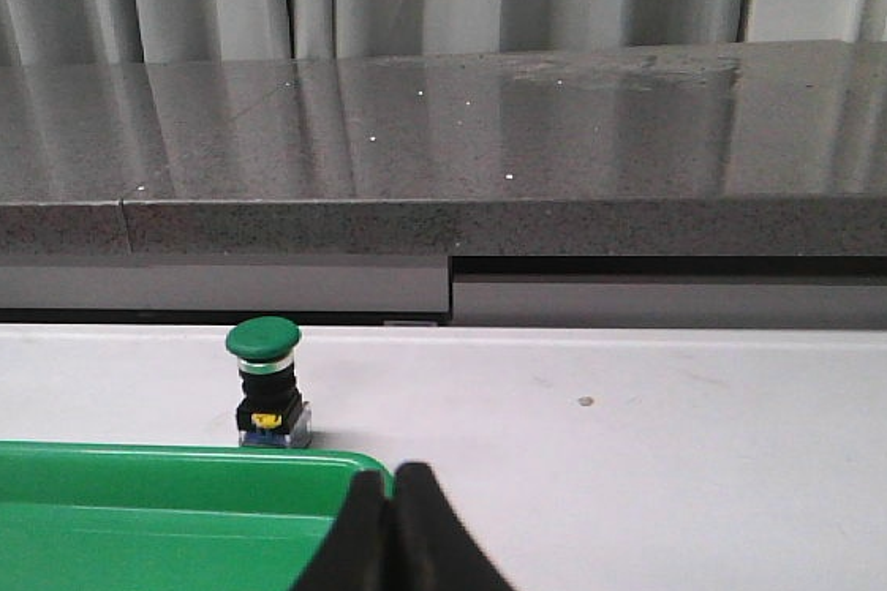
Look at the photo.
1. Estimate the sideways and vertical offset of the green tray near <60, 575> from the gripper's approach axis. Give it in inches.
You'd move 6.0 in left and 6.5 in down.
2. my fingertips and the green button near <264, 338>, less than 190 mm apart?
No.
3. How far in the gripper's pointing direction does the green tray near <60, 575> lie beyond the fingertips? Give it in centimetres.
It's 19.3 cm.
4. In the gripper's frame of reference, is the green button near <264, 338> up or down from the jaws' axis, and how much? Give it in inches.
It's 3.1 in down.
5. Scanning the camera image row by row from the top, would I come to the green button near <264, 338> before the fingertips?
Yes.
